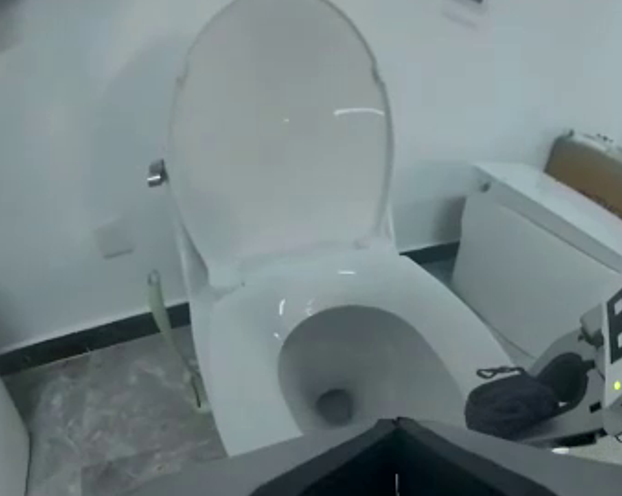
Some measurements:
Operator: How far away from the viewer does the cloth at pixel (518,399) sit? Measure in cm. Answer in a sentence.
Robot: Looking through the camera, the cloth at pixel (518,399) is about 16.5 centimetres away.
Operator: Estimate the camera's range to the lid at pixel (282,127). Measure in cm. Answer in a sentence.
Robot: Along the camera's viewing axis, the lid at pixel (282,127) is 42.1 centimetres out.
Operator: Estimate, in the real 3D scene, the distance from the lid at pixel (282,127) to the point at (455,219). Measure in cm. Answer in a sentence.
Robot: The estimated distance from the point at (455,219) to the lid at pixel (282,127) is 92.1 centimetres.
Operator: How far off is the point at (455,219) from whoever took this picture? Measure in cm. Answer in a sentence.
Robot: From where the picture was taken, the point at (455,219) is about 107.4 centimetres away.
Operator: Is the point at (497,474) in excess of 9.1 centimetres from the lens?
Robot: no
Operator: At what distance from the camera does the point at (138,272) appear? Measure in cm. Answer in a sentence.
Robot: In camera coordinates, the point at (138,272) has a depth of 78.5 centimetres.
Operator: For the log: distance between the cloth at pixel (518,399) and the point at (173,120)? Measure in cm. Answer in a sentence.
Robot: The point at (173,120) lies at a distance from the cloth at pixel (518,399) of about 49.3 centimetres.
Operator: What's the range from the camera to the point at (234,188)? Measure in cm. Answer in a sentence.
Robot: The camera sees the point at (234,188) at a depth of 42.5 centimetres.
